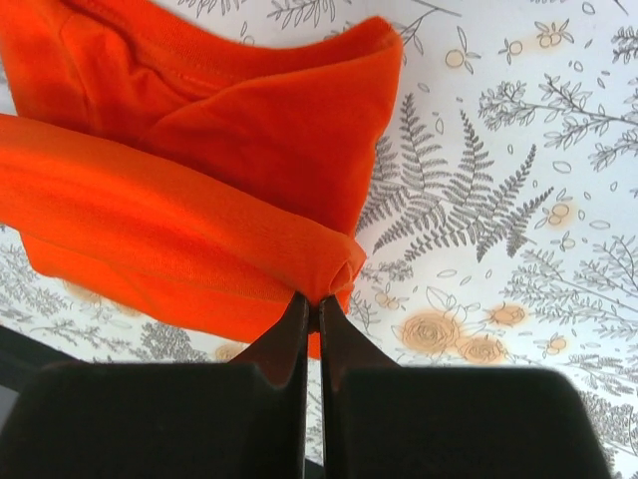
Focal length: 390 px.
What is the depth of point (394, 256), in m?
0.260
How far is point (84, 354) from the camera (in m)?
0.393
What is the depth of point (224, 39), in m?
0.201
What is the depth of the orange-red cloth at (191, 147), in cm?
22.9
